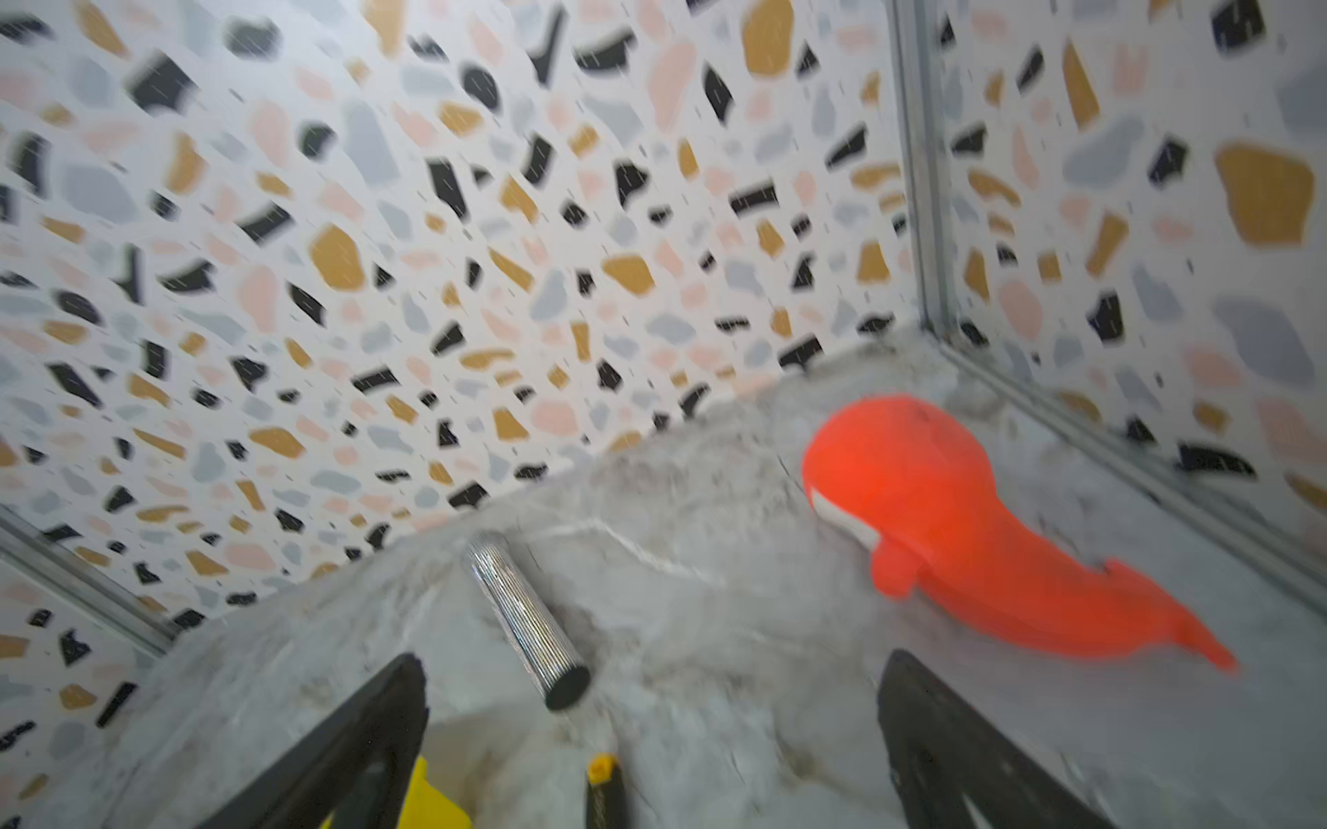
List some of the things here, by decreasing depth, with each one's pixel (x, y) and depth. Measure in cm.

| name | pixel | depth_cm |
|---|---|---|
| silver metal cylinder | [547, 654] | 35.5 |
| red whale plush toy | [902, 475] | 30.0 |
| yellow object | [601, 768] | 29.5 |

